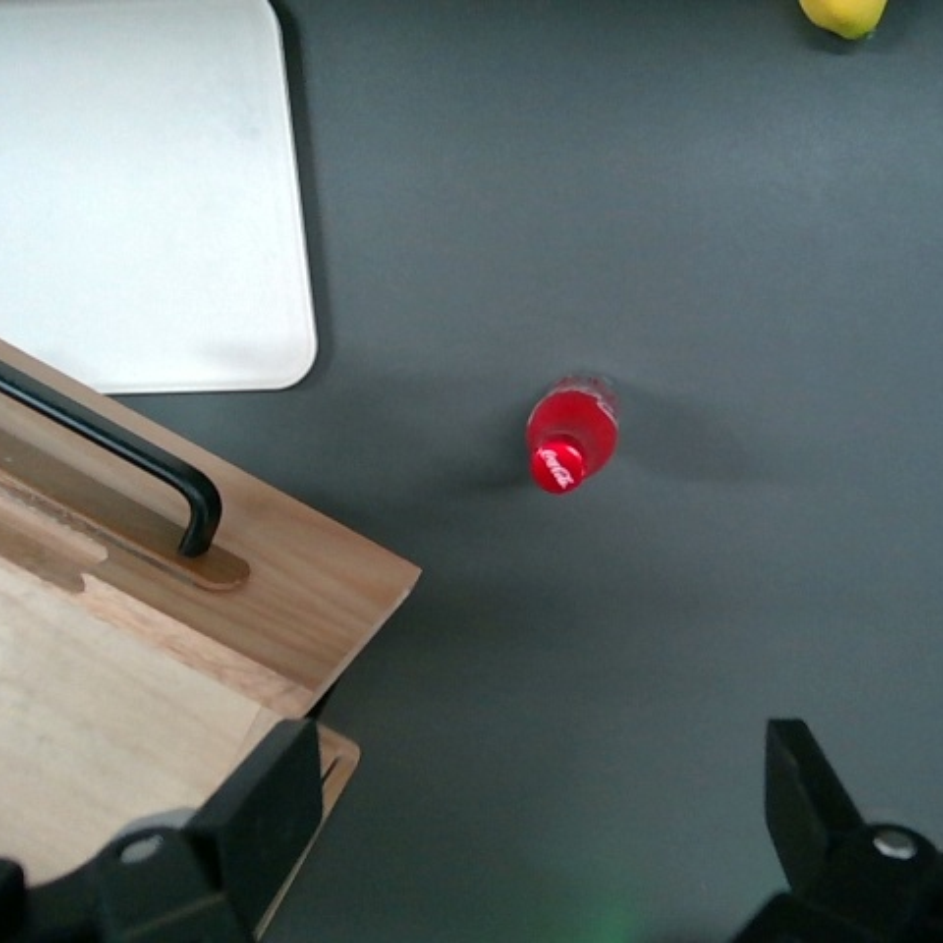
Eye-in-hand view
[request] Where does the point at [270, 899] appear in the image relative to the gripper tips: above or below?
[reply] below
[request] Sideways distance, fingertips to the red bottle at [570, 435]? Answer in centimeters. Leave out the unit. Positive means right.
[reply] 0.2
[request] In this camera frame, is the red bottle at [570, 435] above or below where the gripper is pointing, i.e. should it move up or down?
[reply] up
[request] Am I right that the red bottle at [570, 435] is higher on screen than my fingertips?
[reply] yes
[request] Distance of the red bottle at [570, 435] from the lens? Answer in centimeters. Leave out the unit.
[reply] 39.4
